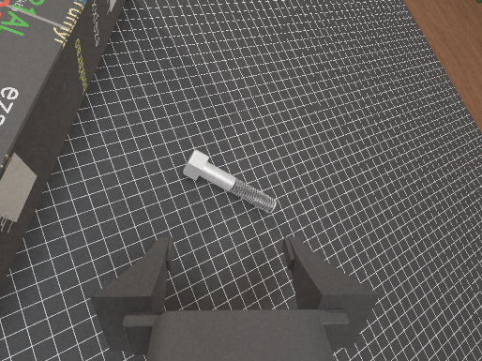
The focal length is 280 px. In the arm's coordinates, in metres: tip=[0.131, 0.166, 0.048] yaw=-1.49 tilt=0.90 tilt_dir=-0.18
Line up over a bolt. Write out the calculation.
Bolt: at (226, 181)
Where the gripper would land if it went straight down: (205, 245)
Gap right in the image ≈ 0.011 m
Gap up in the image ≈ 0.043 m
Image right, in the arm's axes = (cos(yaw), sin(yaw)) = (cos(-1.49), sin(-1.49)) = (0.081, -0.997)
Image up, in the arm's axes = (-sin(yaw), cos(yaw)) = (0.997, 0.081)
Move = gap right · image right + gap up · image up = 0.011 · (0.081, -0.997) + 0.043 · (0.997, 0.081) = (0.044, -0.007) m
New position = tip + move = (0.131, 0.166) + (0.044, -0.007) = (0.175, 0.159) m
Length of the move = √(0.044² + (-0.007)²) = 0.045 m
Lined up before the move (within 0.02 m)? 0.045 ≥ 0.02, so no
